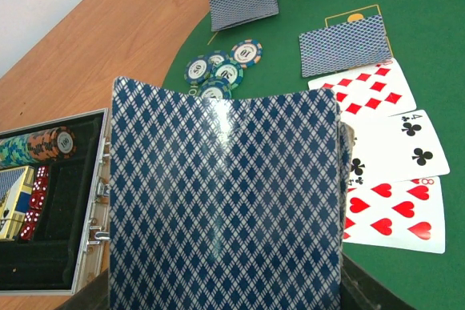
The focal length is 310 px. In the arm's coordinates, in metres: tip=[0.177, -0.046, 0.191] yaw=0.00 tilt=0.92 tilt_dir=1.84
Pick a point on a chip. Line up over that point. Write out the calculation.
Chip: at (247, 52)
Going straight down, the gripper lands at: (232, 262)
Error right in the image ≈ -0.045 m, after correcting for the viewing angle (in raw pixels, the point is right of the landing spot)
Error up in the image ≈ 0.248 m
Image right, in the arm's axes = (cos(yaw), sin(yaw)) = (cos(0.00), sin(0.00)) = (1.000, 0.000)
Image up, in the arm's axes = (-sin(yaw), cos(yaw)) = (0.000, 1.000)
Move = error right × image right + error up × image up = -0.045 × (1.000, 0.000) + 0.248 × (0.000, 1.000) = (-0.045, 0.248) m
New position = tip + move = (0.177, -0.046) + (-0.045, 0.248) = (0.132, 0.202) m
Distance to move = √((-0.045)² + 0.248²) = 0.252 m
Lined up before moving (within 0.02 m)? 0.252 ≥ 0.02, so no
